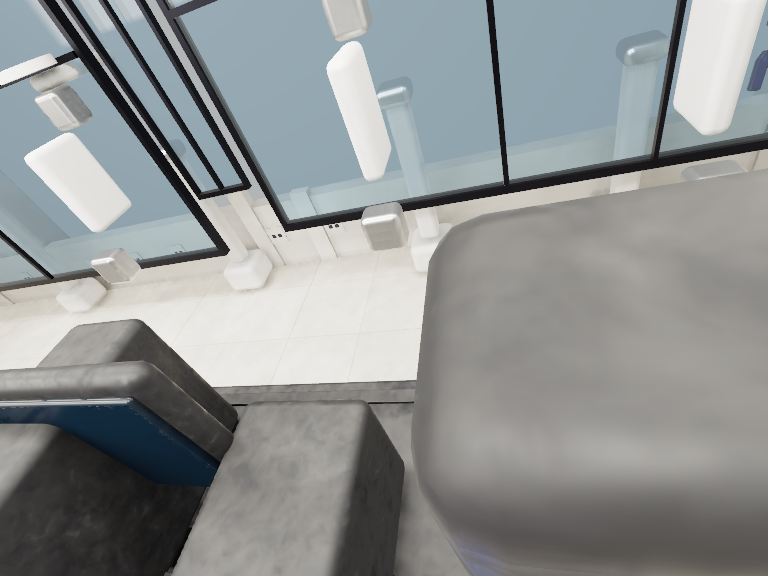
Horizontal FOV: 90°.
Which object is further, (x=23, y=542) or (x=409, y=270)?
(x=409, y=270)

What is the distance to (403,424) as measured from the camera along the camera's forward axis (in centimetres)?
98.7

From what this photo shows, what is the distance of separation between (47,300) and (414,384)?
4649 mm

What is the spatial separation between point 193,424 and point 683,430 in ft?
2.363

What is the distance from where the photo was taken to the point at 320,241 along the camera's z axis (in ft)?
9.578

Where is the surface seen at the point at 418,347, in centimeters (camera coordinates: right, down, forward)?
(19.2, 33.1, 214.4)

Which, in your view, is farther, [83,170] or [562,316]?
[83,170]

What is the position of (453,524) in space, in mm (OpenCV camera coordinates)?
(19, 65, 106)

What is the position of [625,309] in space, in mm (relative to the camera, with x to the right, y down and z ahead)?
(70, 6, 112)

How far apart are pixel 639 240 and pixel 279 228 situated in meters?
2.942

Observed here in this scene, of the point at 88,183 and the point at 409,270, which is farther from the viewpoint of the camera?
the point at 409,270

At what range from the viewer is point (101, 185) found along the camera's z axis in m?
1.956

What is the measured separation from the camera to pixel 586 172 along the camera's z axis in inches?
72.66

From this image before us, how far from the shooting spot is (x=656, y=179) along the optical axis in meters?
2.237

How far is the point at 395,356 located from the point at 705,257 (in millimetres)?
2066

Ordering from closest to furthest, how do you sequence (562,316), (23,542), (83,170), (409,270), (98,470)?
(562,316)
(23,542)
(98,470)
(83,170)
(409,270)

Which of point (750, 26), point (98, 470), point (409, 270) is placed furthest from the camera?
point (409, 270)

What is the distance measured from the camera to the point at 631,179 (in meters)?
2.028

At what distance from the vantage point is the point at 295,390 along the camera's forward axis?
117.2cm

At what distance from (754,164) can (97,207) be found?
11.321 feet

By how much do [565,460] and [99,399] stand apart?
715mm

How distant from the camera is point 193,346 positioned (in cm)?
274.0

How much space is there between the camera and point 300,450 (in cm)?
67.8
